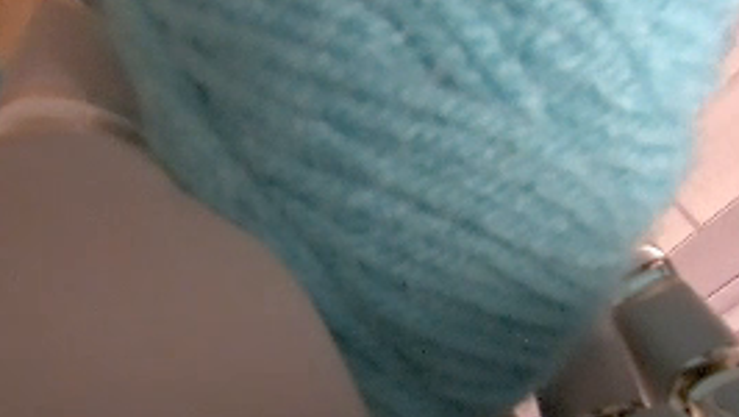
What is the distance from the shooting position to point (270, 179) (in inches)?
2.98

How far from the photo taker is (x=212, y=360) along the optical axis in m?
0.063

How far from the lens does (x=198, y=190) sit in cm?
7.7

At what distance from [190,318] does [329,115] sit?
2.6 centimetres

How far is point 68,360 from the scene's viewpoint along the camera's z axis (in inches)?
2.43

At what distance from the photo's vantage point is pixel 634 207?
0.284 feet

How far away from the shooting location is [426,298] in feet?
0.249

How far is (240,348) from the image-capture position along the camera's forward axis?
65 mm

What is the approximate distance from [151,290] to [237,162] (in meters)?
0.018

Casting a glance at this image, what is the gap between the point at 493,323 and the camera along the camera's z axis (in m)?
0.080

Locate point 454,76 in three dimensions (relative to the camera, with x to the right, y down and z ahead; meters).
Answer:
(0.010, -0.014, 0.073)

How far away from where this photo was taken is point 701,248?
55.5cm

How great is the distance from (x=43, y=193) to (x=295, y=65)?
32 mm

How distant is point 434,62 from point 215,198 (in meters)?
0.030

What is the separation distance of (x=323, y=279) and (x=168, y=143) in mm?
25

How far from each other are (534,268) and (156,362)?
0.155 feet

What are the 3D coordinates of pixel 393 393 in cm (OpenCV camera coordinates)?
(0.3, 2.2, 7.8)

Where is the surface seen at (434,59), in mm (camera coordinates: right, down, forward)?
(8, -15, 73)
